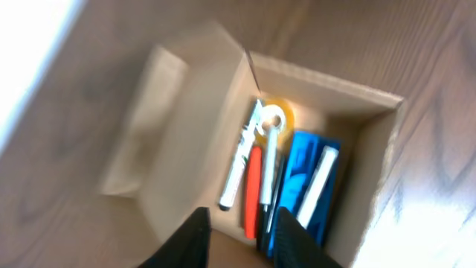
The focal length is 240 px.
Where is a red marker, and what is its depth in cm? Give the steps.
Position in the image: (253, 189)
Edges: (248, 238), (256, 146)
Size in the image = √((256 - 248)² + (238 - 146)²) = 92 px
Actual size ≈ 10.2 cm
Distance = focal length · actual size / size in the image = 240 · 10.2 / 92 = 26.6 cm
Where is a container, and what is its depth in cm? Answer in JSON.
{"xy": [372, 149], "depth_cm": 22.0}
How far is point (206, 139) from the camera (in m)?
0.214
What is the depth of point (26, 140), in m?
0.358
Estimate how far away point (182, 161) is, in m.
0.234
